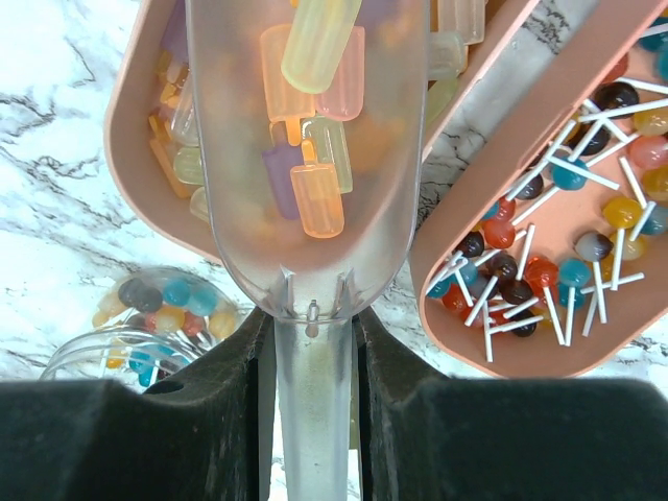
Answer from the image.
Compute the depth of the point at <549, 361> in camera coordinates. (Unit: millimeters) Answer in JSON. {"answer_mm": 203}
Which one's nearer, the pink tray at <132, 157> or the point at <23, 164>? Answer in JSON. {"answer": "pink tray at <132, 157>"}
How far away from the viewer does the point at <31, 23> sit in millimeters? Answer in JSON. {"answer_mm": 161}
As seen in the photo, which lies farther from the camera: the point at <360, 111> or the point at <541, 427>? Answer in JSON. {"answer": "point at <360, 111>"}
